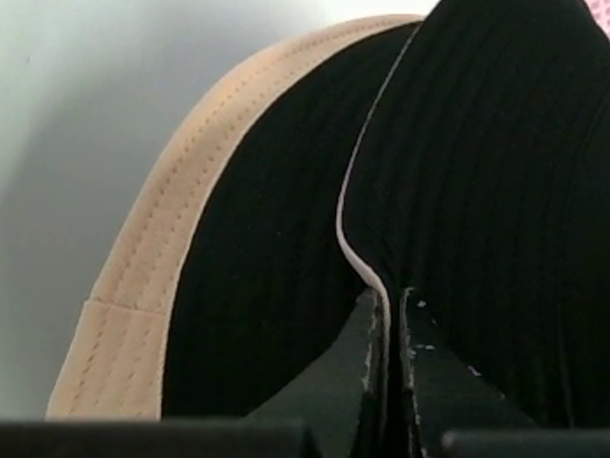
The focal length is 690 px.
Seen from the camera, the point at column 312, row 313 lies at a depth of 6.2 inches.
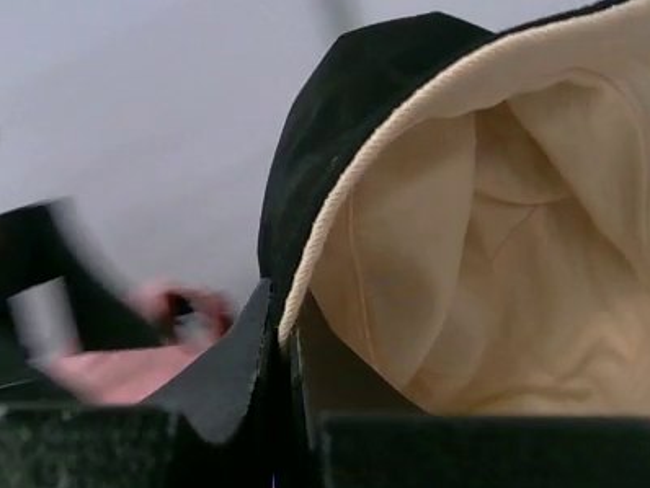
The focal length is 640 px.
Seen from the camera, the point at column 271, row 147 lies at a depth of 35.1 inches.
